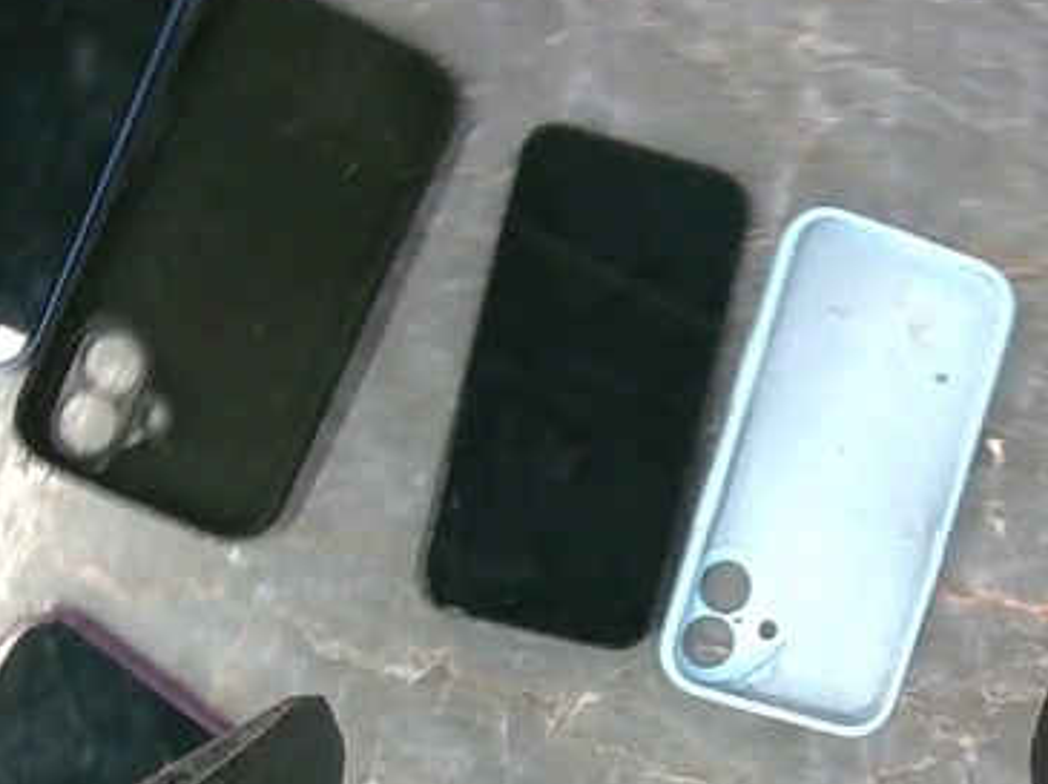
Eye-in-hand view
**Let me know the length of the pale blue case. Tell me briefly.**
About 154 mm, I think.

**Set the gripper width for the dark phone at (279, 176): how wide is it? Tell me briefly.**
Probably around 75 mm.

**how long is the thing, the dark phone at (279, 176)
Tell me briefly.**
Around 151 mm long.

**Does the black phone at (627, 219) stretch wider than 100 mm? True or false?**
False.

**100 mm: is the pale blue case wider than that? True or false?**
False.

